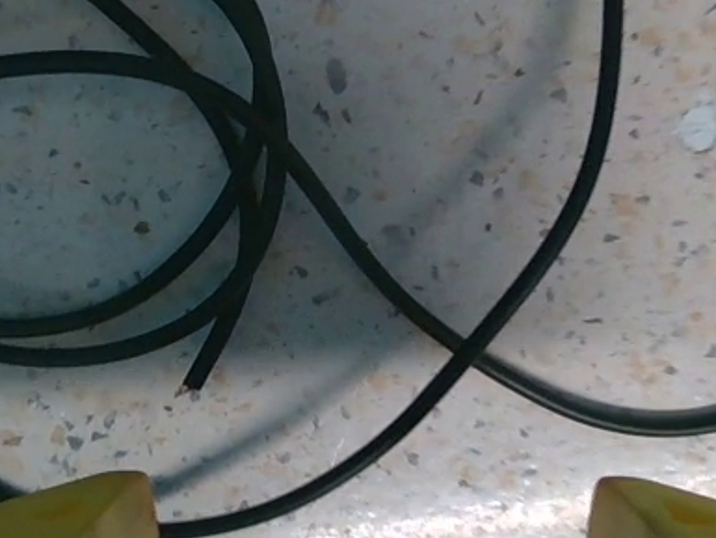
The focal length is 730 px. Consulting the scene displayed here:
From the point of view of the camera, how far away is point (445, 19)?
0.389 feet

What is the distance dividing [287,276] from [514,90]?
5.0cm

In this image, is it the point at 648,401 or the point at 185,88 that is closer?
the point at 185,88

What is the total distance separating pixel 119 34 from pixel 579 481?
0.112 m

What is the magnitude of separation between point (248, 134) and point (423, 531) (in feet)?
0.256

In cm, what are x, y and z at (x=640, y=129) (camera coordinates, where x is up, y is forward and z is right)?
(2.4, 12.4, 4.9)

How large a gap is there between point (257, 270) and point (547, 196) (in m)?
0.052

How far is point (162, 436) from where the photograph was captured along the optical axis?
0.128 meters

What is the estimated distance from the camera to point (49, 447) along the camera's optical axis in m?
0.127

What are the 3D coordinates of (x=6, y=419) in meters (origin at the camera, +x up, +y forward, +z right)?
(-0.026, 0.126, -0.061)

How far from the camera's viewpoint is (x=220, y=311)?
120mm

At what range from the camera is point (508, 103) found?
122 mm

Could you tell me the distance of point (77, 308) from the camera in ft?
0.403

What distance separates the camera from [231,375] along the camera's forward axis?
0.416ft

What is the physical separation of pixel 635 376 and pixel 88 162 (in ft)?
0.337

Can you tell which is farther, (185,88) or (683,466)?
(683,466)

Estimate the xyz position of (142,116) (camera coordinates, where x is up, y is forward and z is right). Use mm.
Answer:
(25, 118, -35)

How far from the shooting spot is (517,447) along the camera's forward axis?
0.133m

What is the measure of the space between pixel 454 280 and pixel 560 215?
0.070ft

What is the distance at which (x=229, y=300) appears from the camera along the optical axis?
11.9 centimetres
